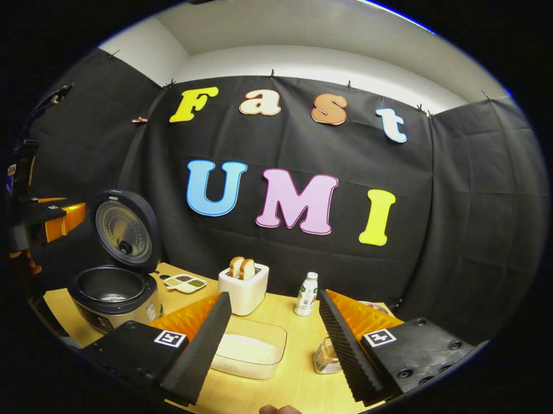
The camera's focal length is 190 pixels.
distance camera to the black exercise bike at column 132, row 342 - No black exercise bike in view.
small bottle in frame - True.
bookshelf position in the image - No bookshelf in view.
small divided dish (x, y) - column 184, row 283
the spot at column 202, row 176 camera depth - 86.5 cm.
can see the white toaster - True.
the spot at column 329, row 150 distance from lens - 88.8 cm.
